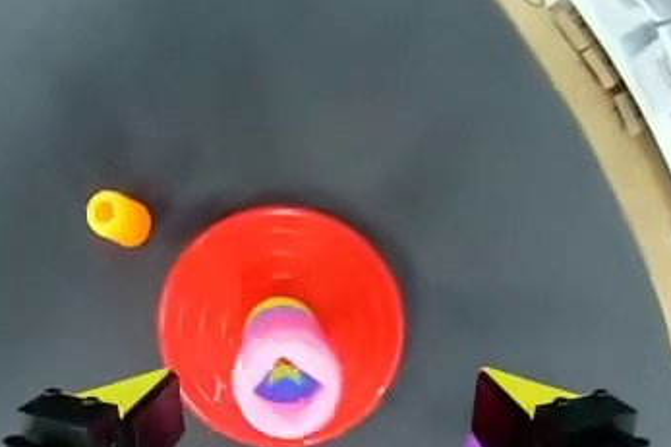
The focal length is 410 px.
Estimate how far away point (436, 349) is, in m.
0.301
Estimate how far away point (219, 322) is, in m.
0.257
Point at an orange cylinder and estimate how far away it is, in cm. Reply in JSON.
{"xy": [118, 217], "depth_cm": 22.5}
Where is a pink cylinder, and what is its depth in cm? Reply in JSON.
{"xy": [285, 372], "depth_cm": 12.4}
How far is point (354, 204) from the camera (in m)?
0.304
